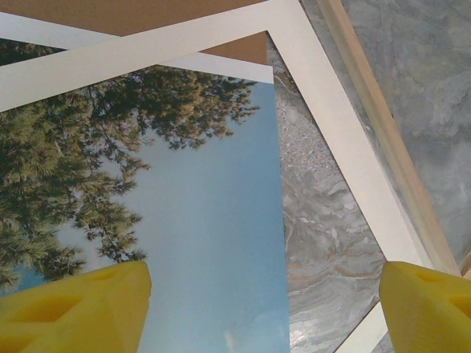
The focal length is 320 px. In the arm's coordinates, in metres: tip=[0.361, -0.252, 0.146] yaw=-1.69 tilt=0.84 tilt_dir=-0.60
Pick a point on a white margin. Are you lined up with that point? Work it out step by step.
White margin: at (30, 80)
Spot straight below the gripper: (175, 264)
Error right in the image: about -0.093 m
Error up in the image: about 0.105 m
Image right, in the arm's axes = (cos(yaw), sin(yaw)) = (cos(-1.69), sin(-1.69)) = (-0.119, -0.993)
Image up, in the arm's axes = (-sin(yaw), cos(yaw)) = (0.993, -0.119)
Move = error right * image right + error up * image up = -0.093 * (-0.119, -0.993) + 0.105 * (0.993, -0.119) = (0.115, 0.080) m
Goal = tip + move = (0.361, -0.252) + (0.115, 0.080) = (0.476, -0.172) m
Distance to move = sqrt(0.115^2 + 0.080^2) = 0.140 m
Lined up (within 0.02 m)? 0.140 >= 0.02, so no
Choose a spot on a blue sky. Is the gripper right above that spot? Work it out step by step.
Blue sky: at (209, 233)
Spot straight below the gripper: (175, 264)
Error right in the image: about 0.023 m
Error up in the image: about 0.020 m
Image right, in the arm's axes = (cos(yaw), sin(yaw)) = (cos(-1.69), sin(-1.69)) = (-0.119, -0.993)
Image up, in the arm's axes = (-sin(yaw), cos(yaw)) = (0.993, -0.119)
Move = error right * image right + error up * image up = 0.023 * (-0.119, -0.993) + 0.020 * (0.993, -0.119) = (0.017, -0.025) m
Goal = tip + move = (0.361, -0.252) + (0.017, -0.025) = (0.378, -0.277) m
Distance to move = sqrt(0.017^2 + (-0.025)^2) = 0.030 m
Lined up (within 0.02 m)? 0.030 >= 0.02, so no
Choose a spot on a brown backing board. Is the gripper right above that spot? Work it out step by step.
Brown backing board: at (120, 2)
Spot straight below the gripper: (175, 264)
Error right in the image: about -0.052 m
Error up in the image: about 0.176 m
Image right, in the arm's axes = (cos(yaw), sin(yaw)) = (cos(-1.69), sin(-1.69)) = (-0.119, -0.993)
Image up, in the arm's axes = (-sin(yaw), cos(yaw)) = (0.993, -0.119)
Move = error right * image right + error up * image up = -0.052 * (-0.119, -0.993) + 0.176 * (0.993, -0.119) = (0.181, 0.031) m
Goal = tip + move = (0.361, -0.252) + (0.181, 0.031) = (0.542, -0.221) m
Distance to move = sqrt(0.181^2 + 0.031^2) = 0.184 m
Lined up (within 0.02 m)? 0.184 >= 0.02, so no
